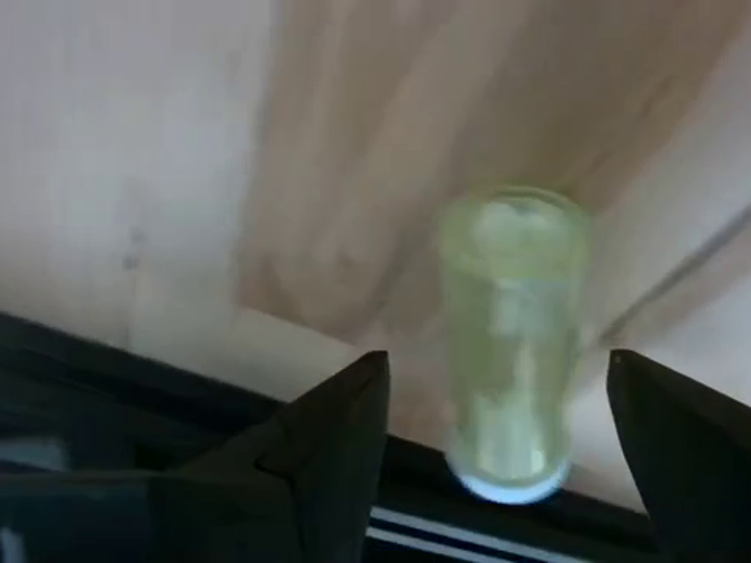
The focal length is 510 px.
1. my fingertips and the black frame rail located at (135, 454): how far apart? Report lengths in millimeters. Leave out the unit.
84
2. In the wrist camera image, does the gripper need to move up or down to point straight at the yellow medicine bottle located at (510, 337)?
up
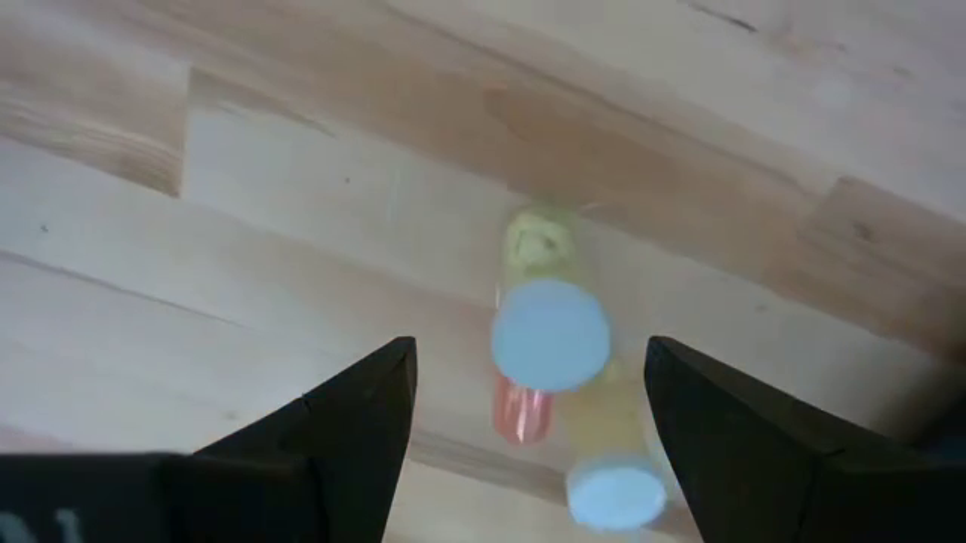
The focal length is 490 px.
3. my fingertips and the upright yellowish bottle located at (551, 326): how far apart? Report lengths in millimeters. Leave out the unit.
8
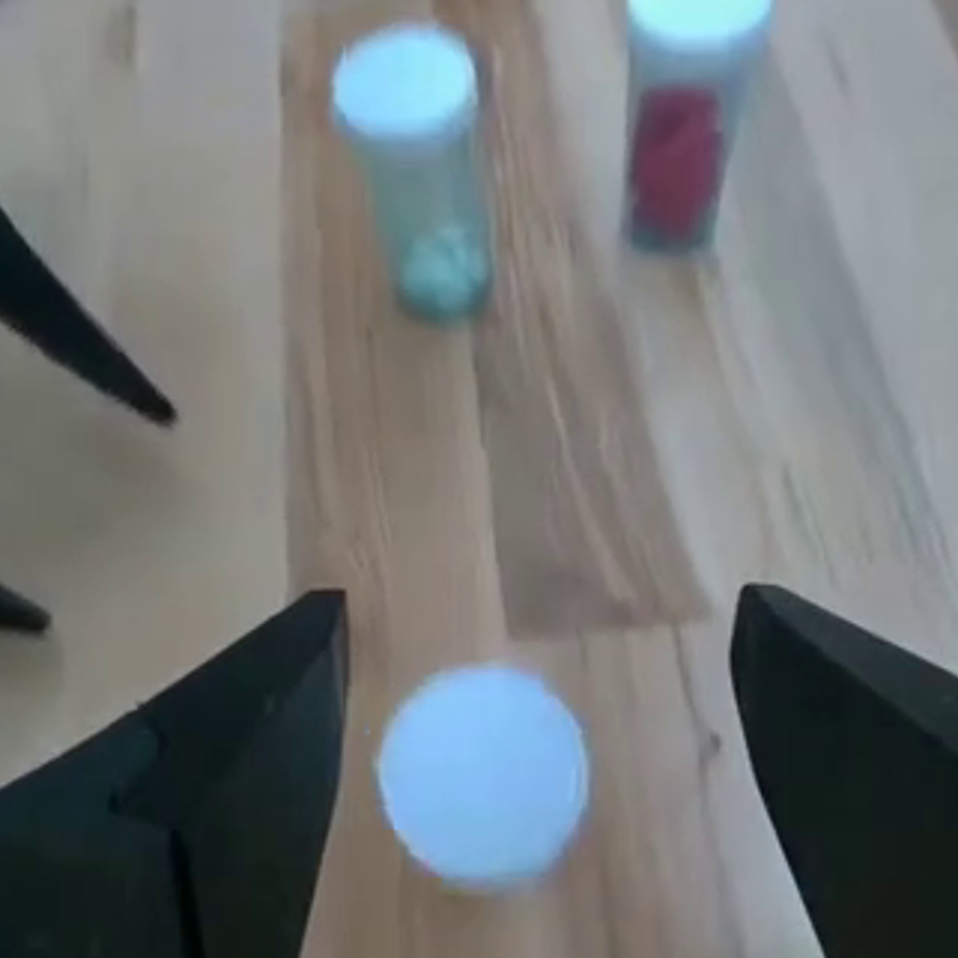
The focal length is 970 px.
4. my fingertips and the white cap located at (481, 774): how far apart? Report lengths in millimeters. Leave out the unit.
24
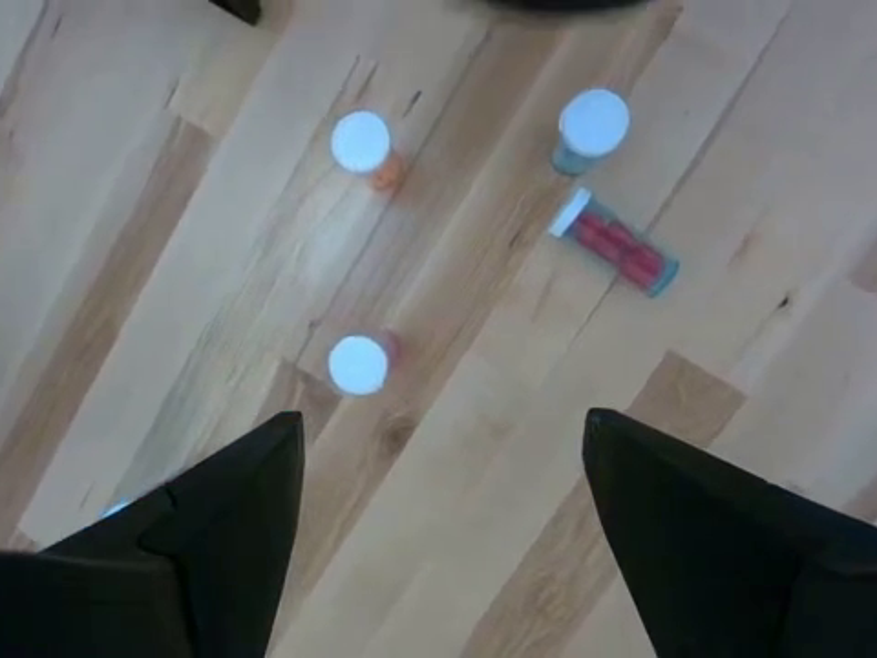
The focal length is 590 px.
5. my fingertips and the orange bottle located at (366, 147): how far apart? Report lengths in millimeters. Leave out the unit.
178
